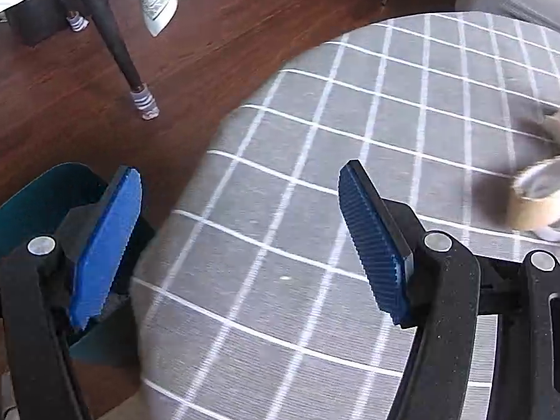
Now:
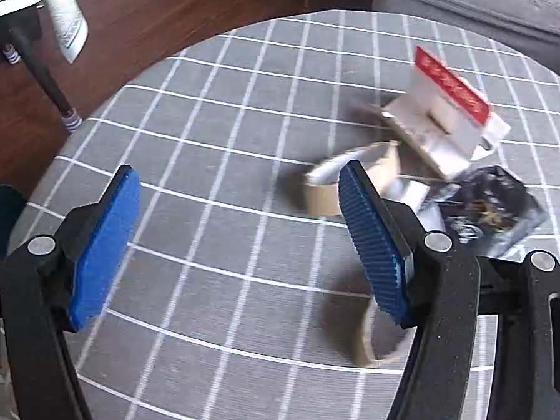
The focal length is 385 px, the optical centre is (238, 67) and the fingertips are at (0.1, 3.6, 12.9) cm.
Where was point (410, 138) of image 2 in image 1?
out of view
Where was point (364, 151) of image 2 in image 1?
[552, 164]
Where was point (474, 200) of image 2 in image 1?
out of view
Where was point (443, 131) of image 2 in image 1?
out of view
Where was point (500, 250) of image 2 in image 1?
out of view
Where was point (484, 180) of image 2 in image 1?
out of view
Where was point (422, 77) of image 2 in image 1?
out of view
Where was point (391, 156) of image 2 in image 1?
out of view
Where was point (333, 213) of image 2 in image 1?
[528, 228]
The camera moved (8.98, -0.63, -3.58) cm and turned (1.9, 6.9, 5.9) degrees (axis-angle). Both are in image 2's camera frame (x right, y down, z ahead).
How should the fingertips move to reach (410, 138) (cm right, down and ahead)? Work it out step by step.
Same point in image 1: out of view, so can't triangulate
Depth by eye ≈ 23.4 cm
Right of the camera ≈ 11.4 cm
Down from the camera ≈ 4.7 cm
From the fingertips = (right, down, depth) − fingertips = (11.4, 4.7, 23.4) − (0.1, 3.6, 12.9) = (11.3, 1.1, 10.5) cm
Would closing now pinch that exact spot? no
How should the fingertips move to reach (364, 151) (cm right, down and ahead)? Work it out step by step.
Same point in image 1: (552, 164)
Lens distortion: too large to triangulate
Depth by eye ≈ 21.7 cm
Right of the camera ≈ 7.5 cm
Down from the camera ≈ 5.0 cm
From the fingertips = (right, down, depth) − fingertips = (7.5, 5.0, 21.7) − (0.1, 3.6, 12.9) = (7.4, 1.4, 8.8) cm
Would closing now pinch that exact spot? no
